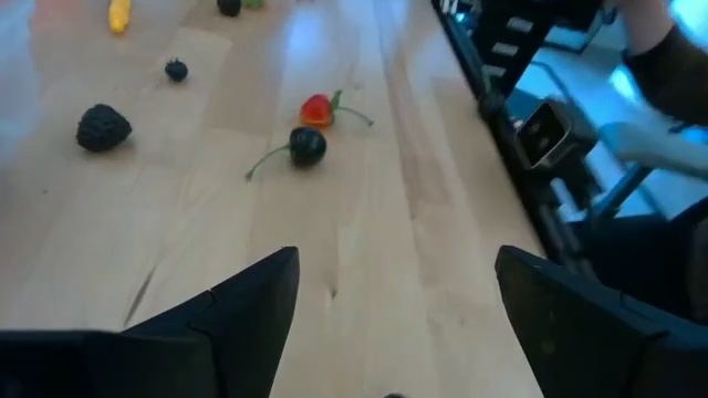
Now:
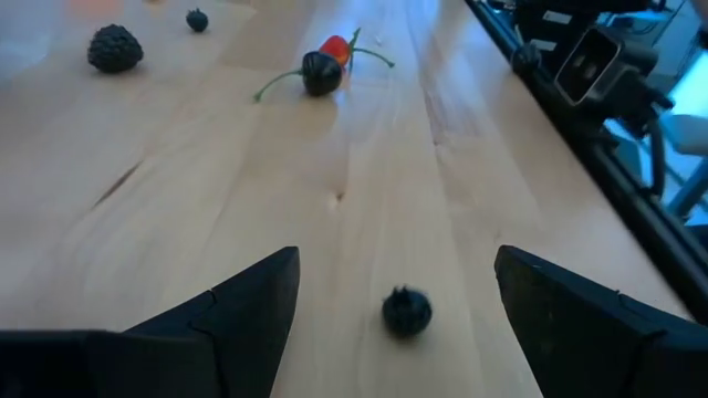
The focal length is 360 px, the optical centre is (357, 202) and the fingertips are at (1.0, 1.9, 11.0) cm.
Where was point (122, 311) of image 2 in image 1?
out of view
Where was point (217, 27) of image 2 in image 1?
[195, 71]
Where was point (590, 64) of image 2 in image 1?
[544, 136]
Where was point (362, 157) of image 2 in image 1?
[350, 243]
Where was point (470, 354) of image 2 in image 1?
out of view
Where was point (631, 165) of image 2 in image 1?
[569, 226]
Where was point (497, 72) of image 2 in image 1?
[464, 115]
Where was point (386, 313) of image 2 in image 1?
out of view
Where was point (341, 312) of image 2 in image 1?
out of view
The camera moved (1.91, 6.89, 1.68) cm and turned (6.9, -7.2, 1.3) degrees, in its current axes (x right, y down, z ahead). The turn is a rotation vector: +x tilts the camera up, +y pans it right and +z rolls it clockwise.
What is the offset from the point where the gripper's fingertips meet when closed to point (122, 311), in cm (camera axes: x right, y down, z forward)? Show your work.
Same point in image 1: out of view, so can't triangulate
Depth ~ 10.2 cm
Right of the camera = (x - centre x) * depth / focal length = (122 - 357) * 10.2 / 360 = -6.7 cm
Down from the camera = (y - centre y) * depth / focal length = (311 - 202) * 10.2 / 360 = 3.1 cm
Offset = (right, down, depth) - fingertips = (-6.7, 3.1, 10.2) - (1.0, 1.9, 11.0) = (-7.7, 1.2, -0.8) cm
Between the fingers? no
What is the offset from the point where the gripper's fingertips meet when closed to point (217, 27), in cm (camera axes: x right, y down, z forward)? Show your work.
Same point in image 1: (195, 71)
Lens distortion: small
Without the rotation = (195, 71) rotated by (-6.9, 7.2, -1.3) degrees = (249, 126)
Disparity in y = 126 - 27 = 99 px
Pixels from centre = 126 - 202 = -76 px
Depth = (focal length * move down - pixels from centre * move ahead) / disparity = (360 * 6.89 - (-76) * 1.68) / 99 = (2480.4 - (-127.68)) / 99 = 2608.08 / 99 = 26.3 cm
Right of the camera ~ -10.4 cm
Down from the camera ~ -13.0 cm
Offset = (right, down, depth) - fingertips = (-10.4, -13.0, 26.3) - (1.0, 1.9, 11.0) = (-11.4, -14.9, 15.3) cm
Between the fingers? no
